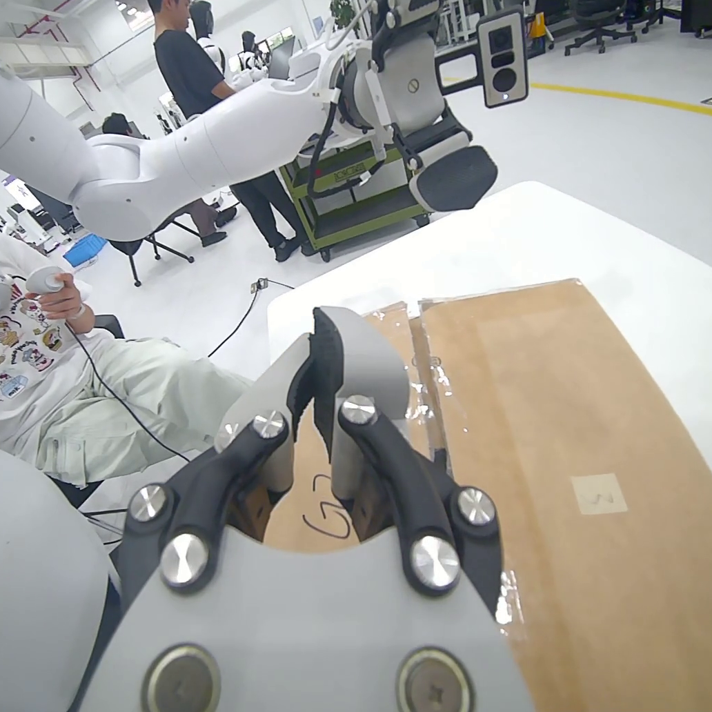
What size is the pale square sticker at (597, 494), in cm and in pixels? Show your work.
Physical span ≈ 2.1 cm
Endpoints: (576, 496), (621, 492)
Span in the image = √((621 - 576)² + (496 - 492)²) = 45 px
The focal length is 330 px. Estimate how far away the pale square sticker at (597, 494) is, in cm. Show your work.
Depth = focal length · physical span / span in the image = 330 · 2.1 / 45 = 15.4 cm
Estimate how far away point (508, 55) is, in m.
0.23
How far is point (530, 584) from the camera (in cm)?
13.5
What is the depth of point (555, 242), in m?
0.47
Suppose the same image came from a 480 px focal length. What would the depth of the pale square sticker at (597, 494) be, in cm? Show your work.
Depth = focal length · physical span / span in the image = 480 · 2.1 / 45 = 22.4 cm
